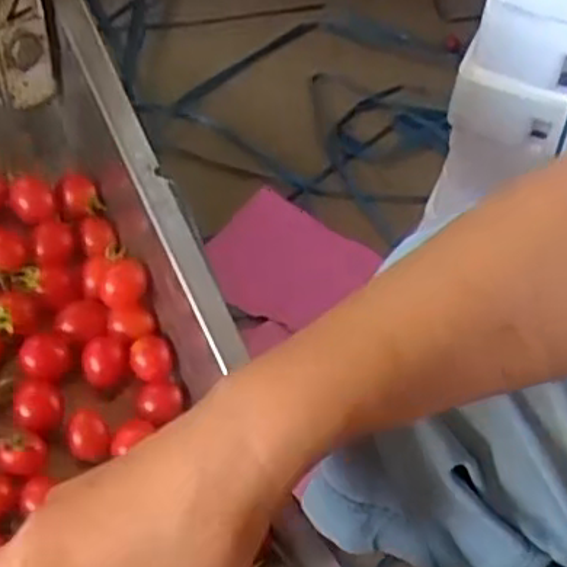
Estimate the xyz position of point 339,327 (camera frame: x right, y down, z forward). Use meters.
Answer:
(0.021, 0.017, 0.318)

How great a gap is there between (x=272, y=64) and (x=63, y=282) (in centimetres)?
90.8

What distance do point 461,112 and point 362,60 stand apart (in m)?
0.620

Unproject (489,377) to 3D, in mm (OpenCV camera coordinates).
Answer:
(83, 38, 335)

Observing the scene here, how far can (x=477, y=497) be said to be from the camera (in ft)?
1.355

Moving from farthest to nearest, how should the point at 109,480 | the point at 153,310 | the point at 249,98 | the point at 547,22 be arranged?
the point at 249,98 > the point at 547,22 > the point at 153,310 > the point at 109,480

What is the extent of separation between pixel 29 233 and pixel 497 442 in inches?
10.96

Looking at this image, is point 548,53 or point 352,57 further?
point 352,57

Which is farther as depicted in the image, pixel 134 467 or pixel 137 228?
pixel 137 228

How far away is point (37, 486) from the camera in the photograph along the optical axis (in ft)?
1.358

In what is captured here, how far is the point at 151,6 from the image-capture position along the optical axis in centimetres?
133.9

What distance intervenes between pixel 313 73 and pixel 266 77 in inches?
2.92

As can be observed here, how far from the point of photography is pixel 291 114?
133.1 cm

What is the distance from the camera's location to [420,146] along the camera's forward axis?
1238 mm

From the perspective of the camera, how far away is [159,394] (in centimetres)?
45.3

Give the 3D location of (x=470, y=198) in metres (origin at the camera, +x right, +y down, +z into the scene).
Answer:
(0.187, -0.083, 0.844)

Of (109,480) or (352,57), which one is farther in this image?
(352,57)

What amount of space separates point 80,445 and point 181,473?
0.507ft

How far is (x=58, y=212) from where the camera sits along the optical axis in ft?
1.576

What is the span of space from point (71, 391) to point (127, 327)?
0.048m

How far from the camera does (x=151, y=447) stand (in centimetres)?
31.1

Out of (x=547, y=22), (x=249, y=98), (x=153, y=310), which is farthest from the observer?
(x=249, y=98)

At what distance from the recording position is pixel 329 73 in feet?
4.368
